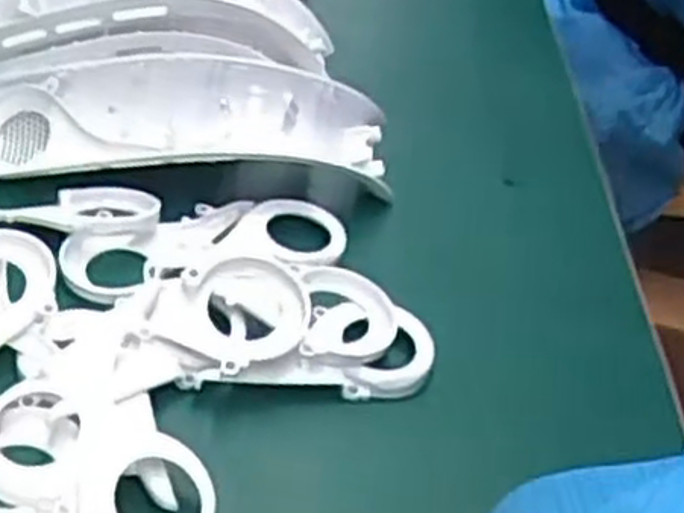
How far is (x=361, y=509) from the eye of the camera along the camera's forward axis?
36.5 cm

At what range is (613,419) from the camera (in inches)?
21.83

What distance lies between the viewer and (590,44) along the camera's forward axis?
3.447ft

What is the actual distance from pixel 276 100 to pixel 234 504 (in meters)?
0.19

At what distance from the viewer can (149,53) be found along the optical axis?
46.3 cm

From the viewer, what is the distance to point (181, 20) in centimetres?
46.3

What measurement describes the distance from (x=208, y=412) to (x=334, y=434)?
4.6 cm

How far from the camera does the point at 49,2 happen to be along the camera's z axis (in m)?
0.50

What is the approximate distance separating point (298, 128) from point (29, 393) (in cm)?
18.4

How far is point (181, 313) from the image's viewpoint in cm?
39.0

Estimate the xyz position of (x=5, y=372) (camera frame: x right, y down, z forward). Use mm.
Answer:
(-119, 41, 364)

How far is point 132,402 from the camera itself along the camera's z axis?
36.3 centimetres

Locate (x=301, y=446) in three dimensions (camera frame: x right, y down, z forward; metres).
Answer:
(-0.016, 0.066, 0.379)

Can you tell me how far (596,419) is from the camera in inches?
21.60

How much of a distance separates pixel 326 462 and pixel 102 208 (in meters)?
0.15

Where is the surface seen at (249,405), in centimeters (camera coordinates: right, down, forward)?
(-3.4, 5.3, 38.3)
